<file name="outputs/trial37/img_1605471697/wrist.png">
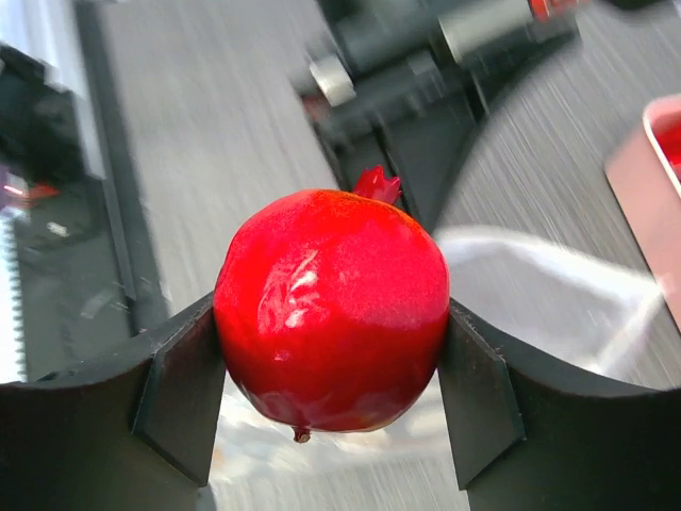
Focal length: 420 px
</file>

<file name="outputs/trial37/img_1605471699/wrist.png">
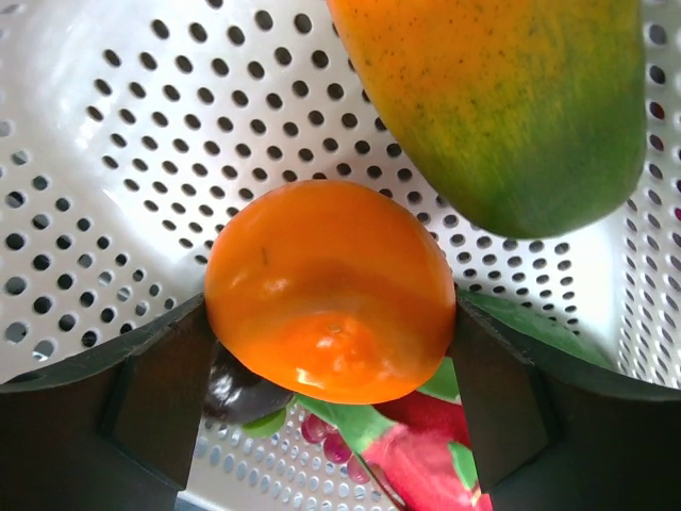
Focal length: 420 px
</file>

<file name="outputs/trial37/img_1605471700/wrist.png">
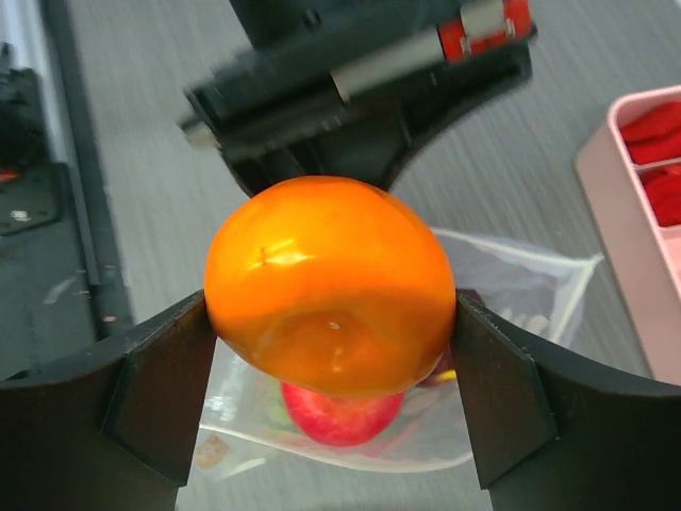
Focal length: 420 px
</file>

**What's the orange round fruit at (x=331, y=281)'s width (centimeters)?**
7.8

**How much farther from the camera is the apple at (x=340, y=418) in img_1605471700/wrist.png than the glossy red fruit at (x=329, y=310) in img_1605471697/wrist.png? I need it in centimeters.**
12.7

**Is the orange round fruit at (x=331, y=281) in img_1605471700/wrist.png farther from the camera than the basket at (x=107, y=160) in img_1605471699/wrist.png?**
Nope

